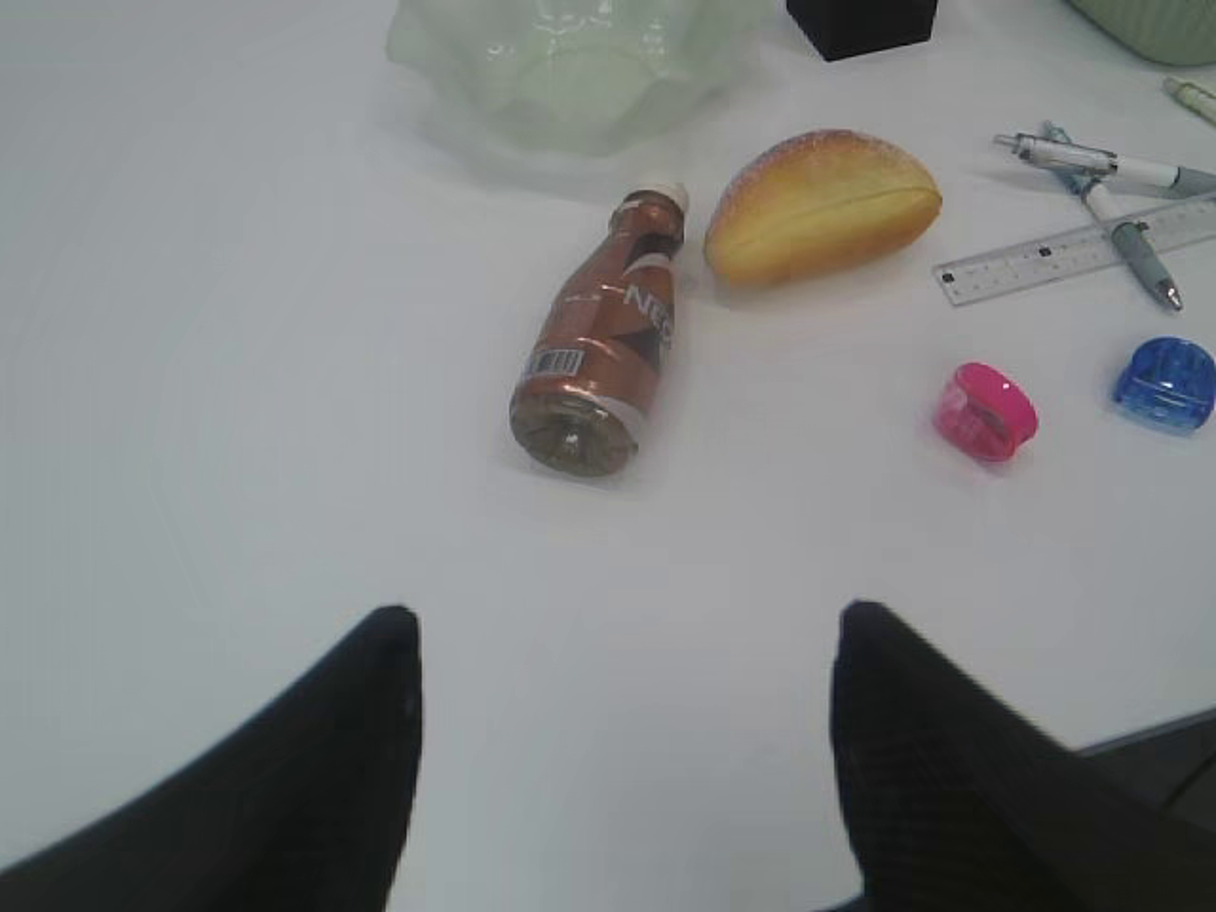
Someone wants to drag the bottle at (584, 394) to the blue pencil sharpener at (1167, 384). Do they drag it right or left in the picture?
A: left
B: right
B
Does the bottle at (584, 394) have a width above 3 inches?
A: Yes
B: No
B
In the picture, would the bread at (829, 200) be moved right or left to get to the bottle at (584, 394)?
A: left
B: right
A
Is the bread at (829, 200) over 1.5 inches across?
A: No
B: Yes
B
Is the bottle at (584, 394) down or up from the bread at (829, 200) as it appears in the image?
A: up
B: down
B
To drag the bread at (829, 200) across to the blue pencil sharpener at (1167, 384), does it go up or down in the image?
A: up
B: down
B
